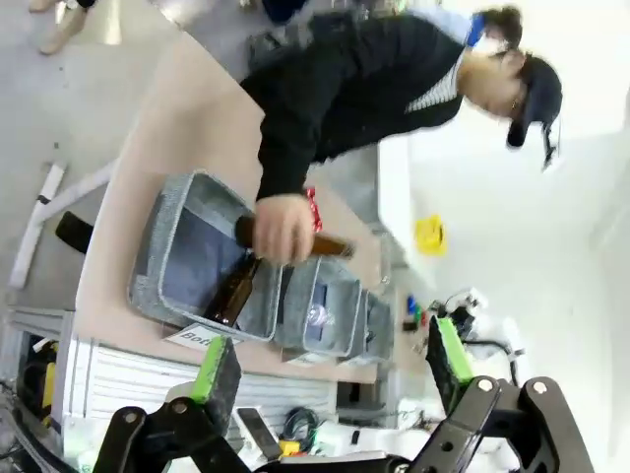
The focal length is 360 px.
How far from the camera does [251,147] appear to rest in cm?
78.6

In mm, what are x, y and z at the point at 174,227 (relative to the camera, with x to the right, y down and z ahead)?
(-198, -21, 479)

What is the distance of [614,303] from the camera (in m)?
2.455

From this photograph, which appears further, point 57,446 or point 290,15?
point 290,15

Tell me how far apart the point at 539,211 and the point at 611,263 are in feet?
2.965

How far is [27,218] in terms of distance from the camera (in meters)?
1.107

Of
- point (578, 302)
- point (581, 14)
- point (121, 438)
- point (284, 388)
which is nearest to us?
point (121, 438)

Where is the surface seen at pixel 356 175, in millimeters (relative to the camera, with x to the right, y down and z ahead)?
(301, -475, 2539)

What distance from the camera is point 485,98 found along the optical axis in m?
0.734

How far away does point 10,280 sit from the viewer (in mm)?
1017

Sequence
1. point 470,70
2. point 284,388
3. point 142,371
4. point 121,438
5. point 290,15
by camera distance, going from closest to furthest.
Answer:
1. point 121,438
2. point 142,371
3. point 470,70
4. point 284,388
5. point 290,15

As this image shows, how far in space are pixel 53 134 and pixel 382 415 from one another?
2.393 metres

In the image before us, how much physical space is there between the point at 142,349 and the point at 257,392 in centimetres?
50.8

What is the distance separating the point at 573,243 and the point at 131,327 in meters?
3.968

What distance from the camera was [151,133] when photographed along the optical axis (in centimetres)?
54.2

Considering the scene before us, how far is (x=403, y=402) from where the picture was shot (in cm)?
212.7

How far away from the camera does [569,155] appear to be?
2061 millimetres

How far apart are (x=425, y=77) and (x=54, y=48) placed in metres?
1.619

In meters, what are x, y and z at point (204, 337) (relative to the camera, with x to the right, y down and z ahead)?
(-0.176, 0.152, 0.538)

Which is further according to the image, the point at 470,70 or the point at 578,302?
the point at 578,302

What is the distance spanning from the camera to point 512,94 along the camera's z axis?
2.249ft

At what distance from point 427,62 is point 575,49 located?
74.90 inches

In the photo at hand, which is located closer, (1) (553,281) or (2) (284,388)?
(2) (284,388)
